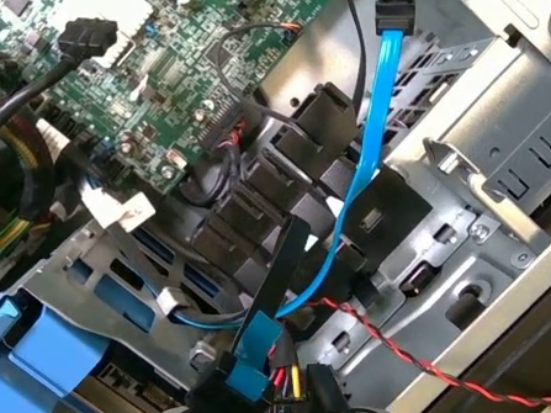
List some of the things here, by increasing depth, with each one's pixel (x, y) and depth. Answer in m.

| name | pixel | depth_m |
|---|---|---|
| blue plastic latch | [252, 351] | 0.100 |
| blue plastic latch | [59, 354] | 0.173 |
| white plastic connector | [170, 298] | 0.228 |
| white plastic connector | [107, 211] | 0.243 |
| black power cable | [218, 53] | 0.265 |
| black power cable | [190, 191] | 0.300 |

